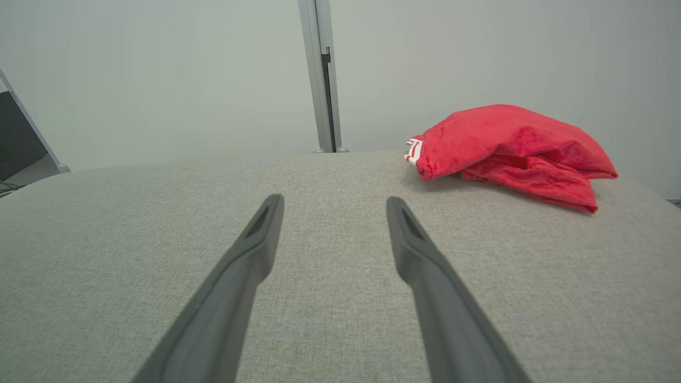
| the spot at pixel (x=65, y=210) to the spot at pixel (x=508, y=257) depth separation | 0.132 m |
| viewer distance to the spot at pixel (x=621, y=180) | 0.309 m |
| the spot at pixel (x=376, y=190) distance from lens | 0.315 m |
| distance from the spot at pixel (x=65, y=210) to the spot at pixel (x=621, y=180) | 0.730 m |
| distance from camera to the spot at pixel (x=406, y=240) | 0.085 m |
